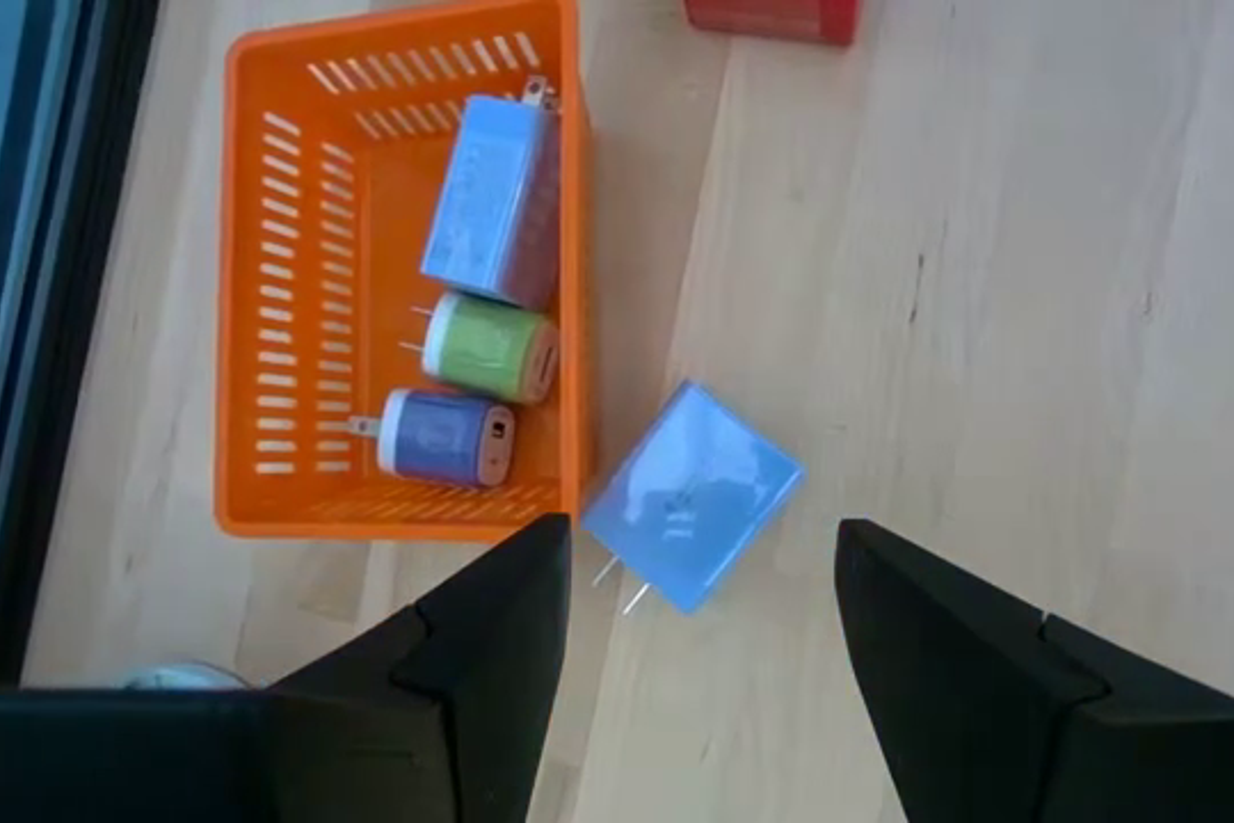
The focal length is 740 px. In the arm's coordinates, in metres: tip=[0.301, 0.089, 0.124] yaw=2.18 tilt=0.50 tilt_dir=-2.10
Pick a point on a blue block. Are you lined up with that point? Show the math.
Blue block: at (704, 481)
Going straight down, the gripper lands at: (754, 523)
Gap right in the picture ≈ -0.014 m
Gap up in the picture ≈ 0.012 m
Picture right, in the arm's axes = (cos(yaw), sin(yaw)) = (cos(2.18), sin(2.18)) = (-0.572, 0.820)
Picture up, in the arm's axes = (-sin(yaw), cos(yaw)) = (-0.820, -0.572)
Move = gap right * picture right + gap up * picture up = -0.014 * (-0.572, 0.820) + 0.012 * (-0.820, -0.572) = (-0.002, -0.018) m
New position = tip + move = (0.301, 0.089) + (-0.002, -0.018) = (0.299, 0.071) m
Length of the move = sqrt((-0.002)^2 + (-0.018)^2) = 0.018 m
Lined up (within 0.02 m)? 0.018 < 0.02, so yes
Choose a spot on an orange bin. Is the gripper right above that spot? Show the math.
Orange bin: at (348, 90)
Going straight down, the gripper lands at: (754, 523)
Gap right in the picture ≈ -0.129 m
Gap up in the picture ≈ 0.141 m
Picture right, in the arm's axes = (cos(yaw), sin(yaw)) = (cos(2.18), sin(2.18)) = (-0.572, 0.820)
Picture up, in the arm's axes = (-sin(yaw), cos(yaw)) = (-0.820, -0.572)
Move = gap right * picture right + gap up * picture up = -0.129 * (-0.572, 0.820) + 0.141 * (-0.820, -0.572) = (-0.042, -0.186) m
New position = tip + move = (0.301, 0.089) + (-0.042, -0.186) = (0.259, -0.097) m
Length of the move = sqrt((-0.042)^2 + (-0.186)^2) = 0.191 m
Lined up (within 0.02 m)? 0.191 >= 0.02, so no
